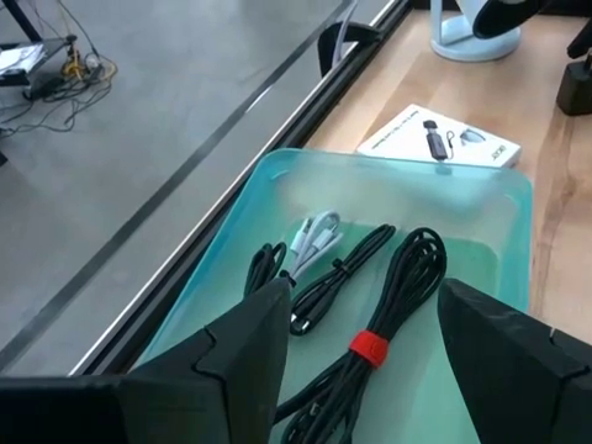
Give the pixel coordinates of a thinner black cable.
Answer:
[332,286]

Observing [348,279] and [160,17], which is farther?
[160,17]

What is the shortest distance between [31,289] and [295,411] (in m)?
1.826

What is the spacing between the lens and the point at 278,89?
2.317 metres

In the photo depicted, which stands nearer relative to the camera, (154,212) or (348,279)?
(348,279)

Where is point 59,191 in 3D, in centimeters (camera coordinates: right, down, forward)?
(-119.0, -15.3, 211.3)

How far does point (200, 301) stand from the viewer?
0.255 meters

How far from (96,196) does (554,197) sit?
2.076 meters

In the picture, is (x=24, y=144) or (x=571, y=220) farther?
(x=24, y=144)

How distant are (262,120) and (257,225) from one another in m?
1.931

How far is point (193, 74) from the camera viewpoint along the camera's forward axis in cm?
264.0

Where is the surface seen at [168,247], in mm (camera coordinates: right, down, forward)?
(-522, 104, 1692)

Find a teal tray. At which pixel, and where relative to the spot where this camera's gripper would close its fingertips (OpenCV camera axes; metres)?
(486,234), offset (0.126, -0.010, 0.185)

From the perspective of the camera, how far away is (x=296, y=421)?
228 mm

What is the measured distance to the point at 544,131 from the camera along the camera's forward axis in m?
0.360

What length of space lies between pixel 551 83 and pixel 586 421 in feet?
1.512

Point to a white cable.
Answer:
(316, 232)

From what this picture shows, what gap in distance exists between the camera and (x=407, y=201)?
301 mm

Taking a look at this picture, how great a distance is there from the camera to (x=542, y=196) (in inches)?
12.32

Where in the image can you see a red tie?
[369,348]

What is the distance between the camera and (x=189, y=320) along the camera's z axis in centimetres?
24.8
